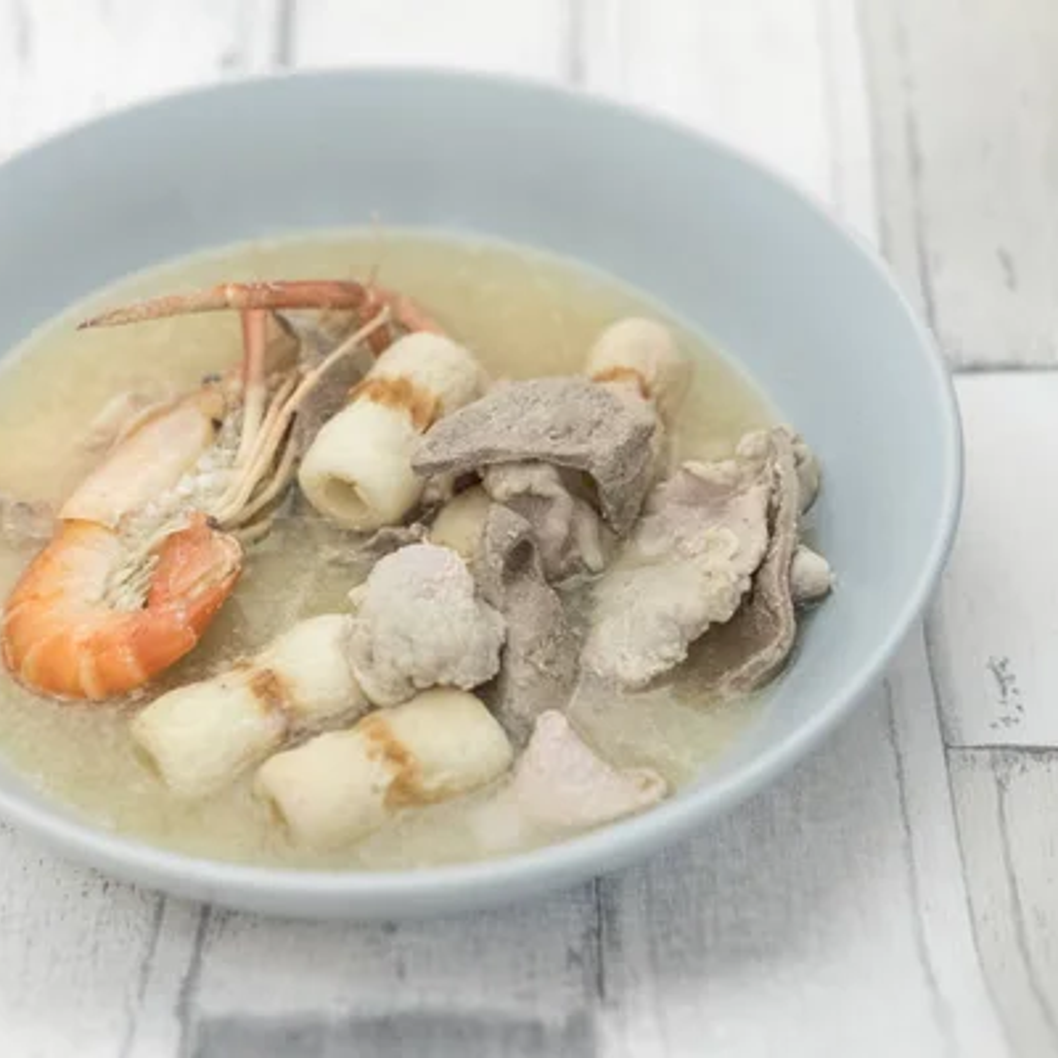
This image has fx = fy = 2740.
- the light blue bowl at (411, 183) vs the gray meat slice at (771, 588) nearer camera: The gray meat slice.
- sensor-to-shrimp at (165, 522) distance: 18.8 inches.
